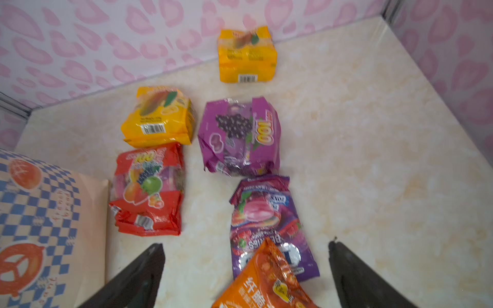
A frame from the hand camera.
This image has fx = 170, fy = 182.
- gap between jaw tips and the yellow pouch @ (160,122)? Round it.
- About 0.33m
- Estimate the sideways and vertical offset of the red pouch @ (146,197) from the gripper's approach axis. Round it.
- Left: 0.18m and down: 0.12m
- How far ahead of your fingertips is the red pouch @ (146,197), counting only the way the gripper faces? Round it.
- About 0.19m
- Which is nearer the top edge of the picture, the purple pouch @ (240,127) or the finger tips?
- The purple pouch @ (240,127)
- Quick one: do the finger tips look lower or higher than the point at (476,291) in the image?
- Higher
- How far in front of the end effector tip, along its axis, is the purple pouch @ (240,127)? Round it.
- About 0.24m
